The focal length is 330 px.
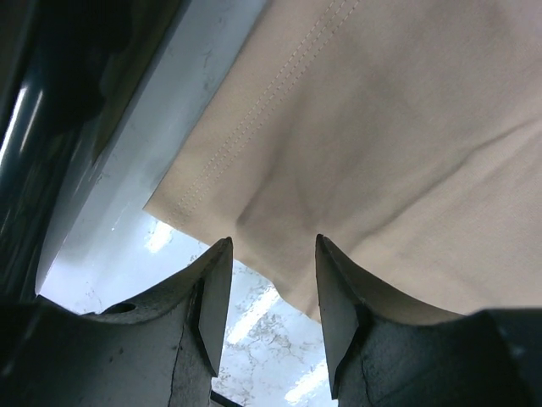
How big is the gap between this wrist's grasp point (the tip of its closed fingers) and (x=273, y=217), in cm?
1.6

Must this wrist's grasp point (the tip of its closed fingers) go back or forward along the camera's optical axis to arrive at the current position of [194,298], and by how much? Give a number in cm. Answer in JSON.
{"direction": "back", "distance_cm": 6.4}

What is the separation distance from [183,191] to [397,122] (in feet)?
0.329

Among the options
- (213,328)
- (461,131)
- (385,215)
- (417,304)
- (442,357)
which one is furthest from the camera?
(385,215)

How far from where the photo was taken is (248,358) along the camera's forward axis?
0.675 feet

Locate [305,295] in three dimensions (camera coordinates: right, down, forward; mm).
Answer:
(16, 48, 177)

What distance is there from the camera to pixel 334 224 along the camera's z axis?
0.156 meters

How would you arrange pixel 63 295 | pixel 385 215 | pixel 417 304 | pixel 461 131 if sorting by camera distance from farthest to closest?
pixel 63 295, pixel 385 215, pixel 461 131, pixel 417 304

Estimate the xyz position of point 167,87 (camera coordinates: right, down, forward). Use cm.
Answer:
(-4.6, -4.9, 14.0)

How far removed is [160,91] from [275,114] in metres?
0.050

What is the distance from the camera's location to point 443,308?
16.8cm

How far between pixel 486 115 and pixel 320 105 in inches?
2.51

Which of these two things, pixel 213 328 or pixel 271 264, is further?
pixel 271 264

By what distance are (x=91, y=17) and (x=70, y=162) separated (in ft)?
0.176

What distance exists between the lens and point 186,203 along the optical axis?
0.162 meters

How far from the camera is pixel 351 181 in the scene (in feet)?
0.478

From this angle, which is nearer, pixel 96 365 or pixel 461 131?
pixel 96 365

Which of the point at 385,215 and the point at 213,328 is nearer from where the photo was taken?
the point at 213,328

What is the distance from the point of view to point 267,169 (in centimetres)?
14.9

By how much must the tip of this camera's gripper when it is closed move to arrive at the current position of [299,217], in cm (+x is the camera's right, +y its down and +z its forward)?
(1.3, -1.3, 0.8)

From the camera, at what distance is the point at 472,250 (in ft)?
0.500

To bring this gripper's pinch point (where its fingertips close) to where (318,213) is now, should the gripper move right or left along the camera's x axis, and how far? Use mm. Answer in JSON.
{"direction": "right", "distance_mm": 22}

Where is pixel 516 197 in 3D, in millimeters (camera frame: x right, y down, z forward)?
(101, -3, 139)

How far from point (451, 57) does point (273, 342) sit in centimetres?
16.9

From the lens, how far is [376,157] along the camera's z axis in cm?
14.0

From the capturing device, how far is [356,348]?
0.076 m
